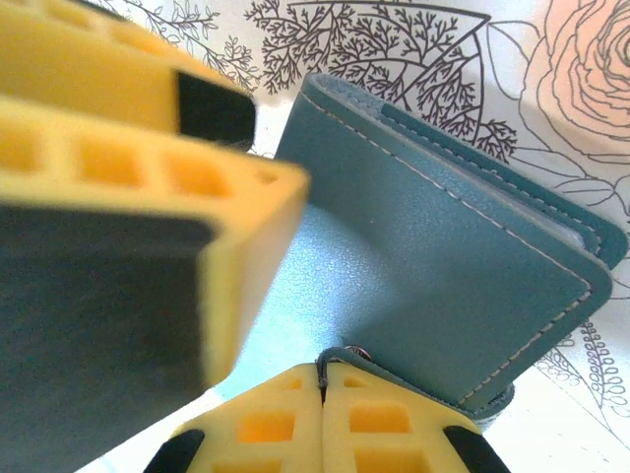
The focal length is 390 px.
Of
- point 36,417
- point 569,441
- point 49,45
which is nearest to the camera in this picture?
point 36,417

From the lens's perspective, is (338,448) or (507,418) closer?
(338,448)

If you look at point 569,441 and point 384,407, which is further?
point 569,441

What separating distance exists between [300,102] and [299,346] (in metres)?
0.062

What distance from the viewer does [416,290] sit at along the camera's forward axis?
0.252ft

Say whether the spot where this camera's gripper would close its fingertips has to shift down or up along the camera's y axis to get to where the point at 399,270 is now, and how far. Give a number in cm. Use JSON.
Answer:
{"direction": "up", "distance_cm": 2.9}

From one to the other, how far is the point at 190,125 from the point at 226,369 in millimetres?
55

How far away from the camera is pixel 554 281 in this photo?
0.063m

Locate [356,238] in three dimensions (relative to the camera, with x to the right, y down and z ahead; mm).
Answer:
(8, 1, 82)

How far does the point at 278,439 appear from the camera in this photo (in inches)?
2.78

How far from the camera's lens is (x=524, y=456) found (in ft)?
0.330

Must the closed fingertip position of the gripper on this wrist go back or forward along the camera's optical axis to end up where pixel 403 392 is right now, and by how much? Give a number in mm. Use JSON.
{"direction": "back", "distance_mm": 19}

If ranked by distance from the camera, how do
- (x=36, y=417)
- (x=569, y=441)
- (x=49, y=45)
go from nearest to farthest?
(x=36, y=417) < (x=49, y=45) < (x=569, y=441)

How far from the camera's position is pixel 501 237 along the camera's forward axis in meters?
0.066

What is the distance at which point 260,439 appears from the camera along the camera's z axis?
7.1cm

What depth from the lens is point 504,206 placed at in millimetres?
64

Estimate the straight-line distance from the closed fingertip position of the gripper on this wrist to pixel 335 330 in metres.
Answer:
0.013

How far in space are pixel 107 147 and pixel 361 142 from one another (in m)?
0.045

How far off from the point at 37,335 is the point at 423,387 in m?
0.072

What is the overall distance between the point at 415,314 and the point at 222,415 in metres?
0.041

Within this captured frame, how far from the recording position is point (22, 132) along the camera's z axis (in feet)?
0.146

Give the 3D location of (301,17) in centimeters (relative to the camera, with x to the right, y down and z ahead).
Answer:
(-0.4, -5.6, 9.8)

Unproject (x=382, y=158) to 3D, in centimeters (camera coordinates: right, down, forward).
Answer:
(1.2, -1.5, 7.4)

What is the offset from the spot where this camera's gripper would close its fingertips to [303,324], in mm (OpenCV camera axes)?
(-5, -13, 7)

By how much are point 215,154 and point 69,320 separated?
3.2cm

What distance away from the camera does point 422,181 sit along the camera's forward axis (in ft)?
0.231
